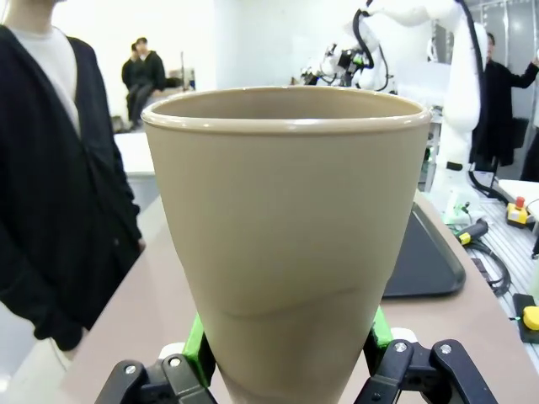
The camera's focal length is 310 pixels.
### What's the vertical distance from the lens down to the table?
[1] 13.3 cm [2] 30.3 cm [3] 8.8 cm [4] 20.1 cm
2

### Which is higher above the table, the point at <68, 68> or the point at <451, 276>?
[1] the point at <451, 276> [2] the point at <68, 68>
2

